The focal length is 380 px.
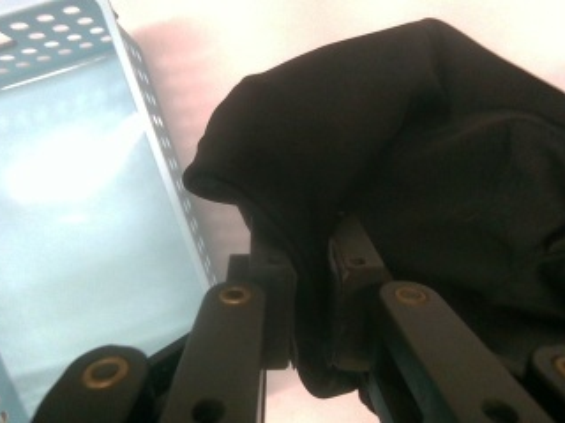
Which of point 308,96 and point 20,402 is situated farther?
point 20,402

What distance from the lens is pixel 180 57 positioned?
0.889 feet

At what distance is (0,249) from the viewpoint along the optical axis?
28.0 cm

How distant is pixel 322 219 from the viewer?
99 mm

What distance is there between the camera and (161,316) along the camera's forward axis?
299 mm

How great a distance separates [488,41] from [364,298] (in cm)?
29.0

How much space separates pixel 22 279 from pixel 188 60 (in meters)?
0.21

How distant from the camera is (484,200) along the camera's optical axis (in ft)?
0.58

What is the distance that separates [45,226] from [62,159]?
0.05 m

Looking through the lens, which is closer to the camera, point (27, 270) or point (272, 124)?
point (272, 124)

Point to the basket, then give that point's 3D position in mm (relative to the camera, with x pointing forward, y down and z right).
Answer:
(22, 221), at (277, 7, -198)

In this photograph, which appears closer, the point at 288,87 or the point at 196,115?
the point at 288,87

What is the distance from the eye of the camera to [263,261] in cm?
8.3

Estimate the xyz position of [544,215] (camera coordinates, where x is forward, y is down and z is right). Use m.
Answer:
(0.176, 0.002, 0.117)

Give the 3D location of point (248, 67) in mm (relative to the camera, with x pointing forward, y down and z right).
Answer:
(277, -105, -25)

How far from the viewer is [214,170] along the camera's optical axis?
90mm

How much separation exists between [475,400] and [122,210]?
276mm

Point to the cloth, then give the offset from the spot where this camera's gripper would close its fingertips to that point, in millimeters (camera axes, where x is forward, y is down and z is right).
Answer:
[454, 185], offset (61, -18, 72)

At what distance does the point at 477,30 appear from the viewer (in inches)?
11.35
